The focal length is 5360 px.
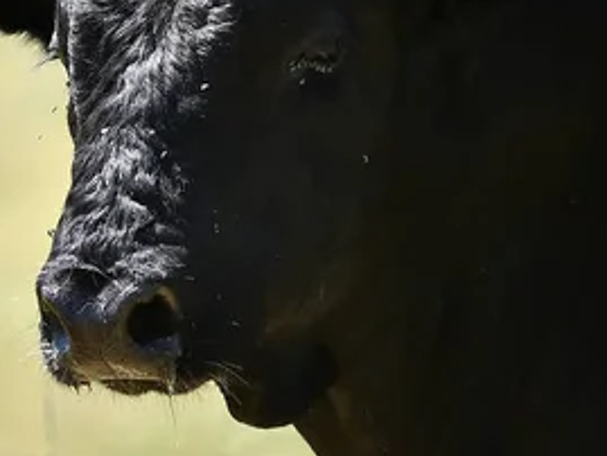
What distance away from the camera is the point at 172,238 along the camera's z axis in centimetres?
1080

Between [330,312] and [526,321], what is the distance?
1.59 feet

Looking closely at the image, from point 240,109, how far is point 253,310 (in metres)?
0.41

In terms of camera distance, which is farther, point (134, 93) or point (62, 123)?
point (62, 123)

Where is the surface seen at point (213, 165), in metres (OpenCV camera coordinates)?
(-0.18, -0.13, 10.97)

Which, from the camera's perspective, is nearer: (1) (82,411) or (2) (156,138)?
(2) (156,138)

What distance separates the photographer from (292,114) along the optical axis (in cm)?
1115

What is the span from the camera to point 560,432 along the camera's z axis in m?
11.7

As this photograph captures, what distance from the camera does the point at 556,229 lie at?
11709mm

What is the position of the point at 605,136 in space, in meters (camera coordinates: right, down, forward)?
(0.66, -0.20, 11.64)

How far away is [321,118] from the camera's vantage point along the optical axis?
11.2m

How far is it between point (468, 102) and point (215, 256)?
0.87m

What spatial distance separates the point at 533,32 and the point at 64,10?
1.01 meters

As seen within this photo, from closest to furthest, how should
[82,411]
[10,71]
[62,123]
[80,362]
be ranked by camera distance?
[80,362]
[82,411]
[62,123]
[10,71]

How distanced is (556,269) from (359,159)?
65cm

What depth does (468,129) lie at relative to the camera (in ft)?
37.8

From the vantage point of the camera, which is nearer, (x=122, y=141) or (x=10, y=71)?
(x=122, y=141)

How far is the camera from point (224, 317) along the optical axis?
10941mm

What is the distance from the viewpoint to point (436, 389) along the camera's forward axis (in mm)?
11916

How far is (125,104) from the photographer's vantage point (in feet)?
36.2

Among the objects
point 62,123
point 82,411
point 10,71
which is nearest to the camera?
point 82,411

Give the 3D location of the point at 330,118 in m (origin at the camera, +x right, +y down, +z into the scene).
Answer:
(0.06, -0.23, 11.20)

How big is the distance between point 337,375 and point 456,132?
2.23 ft
